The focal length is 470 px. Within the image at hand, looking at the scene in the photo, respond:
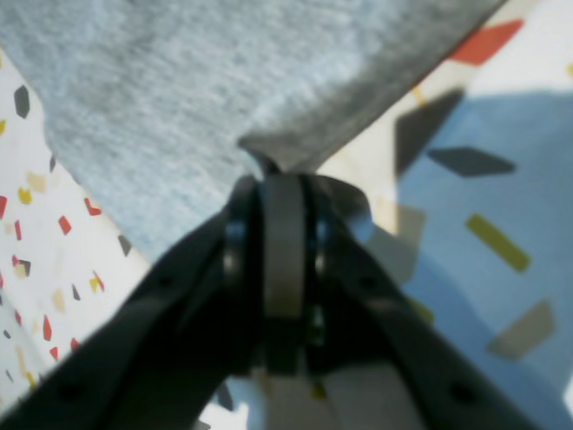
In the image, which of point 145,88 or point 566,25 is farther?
point 145,88

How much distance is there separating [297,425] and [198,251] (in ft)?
0.207

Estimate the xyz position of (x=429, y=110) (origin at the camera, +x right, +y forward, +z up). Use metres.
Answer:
(0.028, 0.094, 0.020)

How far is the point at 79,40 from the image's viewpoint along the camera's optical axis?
0.151m

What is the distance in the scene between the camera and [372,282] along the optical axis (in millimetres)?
83

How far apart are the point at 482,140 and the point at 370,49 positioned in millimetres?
29

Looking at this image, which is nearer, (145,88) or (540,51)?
(540,51)

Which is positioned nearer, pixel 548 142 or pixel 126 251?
pixel 548 142

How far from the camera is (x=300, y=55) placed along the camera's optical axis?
10.9cm

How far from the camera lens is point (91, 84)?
15.1cm

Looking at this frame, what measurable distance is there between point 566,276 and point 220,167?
0.086m

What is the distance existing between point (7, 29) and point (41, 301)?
11.1cm

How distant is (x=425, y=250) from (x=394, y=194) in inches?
0.53

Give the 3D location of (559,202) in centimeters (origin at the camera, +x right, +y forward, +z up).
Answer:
(4.7, 8.2, 0.2)

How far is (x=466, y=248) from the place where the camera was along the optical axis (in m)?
0.093

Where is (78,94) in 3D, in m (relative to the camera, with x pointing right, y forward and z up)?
(-0.068, 0.156, 0.039)

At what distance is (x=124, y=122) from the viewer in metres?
0.147

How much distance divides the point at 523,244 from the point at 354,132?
4.1 cm

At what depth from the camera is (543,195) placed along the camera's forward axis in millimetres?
84

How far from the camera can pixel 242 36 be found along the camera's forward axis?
0.384 ft

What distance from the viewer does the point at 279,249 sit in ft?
0.285
